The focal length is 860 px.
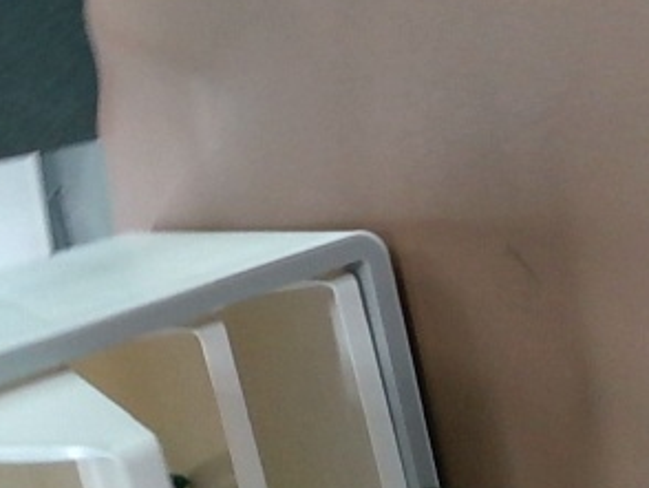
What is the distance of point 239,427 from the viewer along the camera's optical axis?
0.360 meters

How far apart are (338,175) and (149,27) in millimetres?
244

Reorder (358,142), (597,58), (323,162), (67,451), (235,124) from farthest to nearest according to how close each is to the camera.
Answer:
1. (235,124)
2. (323,162)
3. (358,142)
4. (597,58)
5. (67,451)

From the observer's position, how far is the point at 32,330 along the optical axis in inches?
13.00

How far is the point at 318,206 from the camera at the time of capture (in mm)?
441

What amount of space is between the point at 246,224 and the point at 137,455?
0.303m

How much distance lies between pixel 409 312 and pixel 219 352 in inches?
3.58

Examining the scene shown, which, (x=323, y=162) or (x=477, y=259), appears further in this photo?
(x=323, y=162)

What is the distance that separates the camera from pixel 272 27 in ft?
1.426

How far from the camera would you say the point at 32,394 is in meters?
0.296

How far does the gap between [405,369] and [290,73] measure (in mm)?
156

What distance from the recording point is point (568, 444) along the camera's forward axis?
0.325 m

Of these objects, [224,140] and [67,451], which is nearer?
[67,451]

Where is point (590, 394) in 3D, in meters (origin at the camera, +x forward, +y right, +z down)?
(0.308, 0.090, 0.051)

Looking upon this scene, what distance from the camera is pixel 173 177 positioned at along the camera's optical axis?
61.6 cm

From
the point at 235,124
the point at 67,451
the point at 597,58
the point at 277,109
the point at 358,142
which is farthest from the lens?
the point at 235,124

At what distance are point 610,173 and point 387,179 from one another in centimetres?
12.3

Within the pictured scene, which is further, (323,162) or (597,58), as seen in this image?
(323,162)

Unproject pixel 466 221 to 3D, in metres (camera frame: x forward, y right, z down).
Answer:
(0.341, 0.054, -0.009)

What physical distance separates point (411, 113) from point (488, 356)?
0.102 meters

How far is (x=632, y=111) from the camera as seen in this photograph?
10.30 inches

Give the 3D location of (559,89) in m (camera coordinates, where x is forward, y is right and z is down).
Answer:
(0.282, 0.074, -0.050)

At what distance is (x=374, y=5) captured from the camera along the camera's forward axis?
35.5 centimetres
